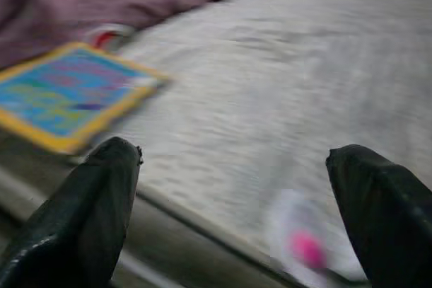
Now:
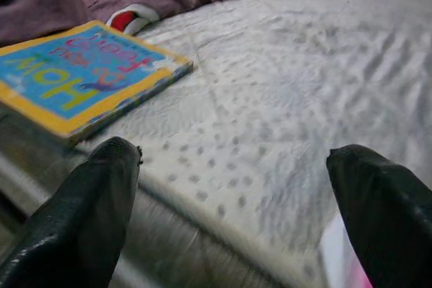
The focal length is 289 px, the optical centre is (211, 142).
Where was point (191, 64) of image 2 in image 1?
[166, 78]
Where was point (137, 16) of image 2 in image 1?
[115, 34]
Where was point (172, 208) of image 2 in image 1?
[155, 207]
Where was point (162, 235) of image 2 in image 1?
[149, 228]
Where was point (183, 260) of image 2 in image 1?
[167, 246]
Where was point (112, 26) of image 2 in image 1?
[92, 46]
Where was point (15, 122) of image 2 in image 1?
[16, 143]
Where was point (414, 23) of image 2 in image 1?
[367, 26]
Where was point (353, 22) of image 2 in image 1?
[313, 27]
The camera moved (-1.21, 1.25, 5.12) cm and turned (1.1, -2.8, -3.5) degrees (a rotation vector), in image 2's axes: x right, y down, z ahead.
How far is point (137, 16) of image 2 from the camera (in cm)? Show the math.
In image 1: (115, 34)
Lens distortion: small
With the camera's turn undone = (115, 34) rotated by (-1.1, 2.8, 3.5) degrees = (137, 37)
Shift in y = 37 - 16 = 21 px
Pixels from centre = 37 - 142 = -105 px
Depth = (focal length * move down - pixels from centre * move ahead) / shift = (289 * 1.25 - (-105) * 5.12) / 21 = (361.25 - (-537.6)) / 21 = 898.85 / 21 = 42.8 cm
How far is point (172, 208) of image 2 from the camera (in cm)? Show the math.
In image 1: (155, 207)
Lens distortion: small
With the camera's turn undone = (155, 207) rotated by (-1.1, 2.8, 3.5) degrees = (165, 209)
Shift in x = 165 - 172 = -7 px, too small to triangulate
Depth by eye ~ 19.8 cm
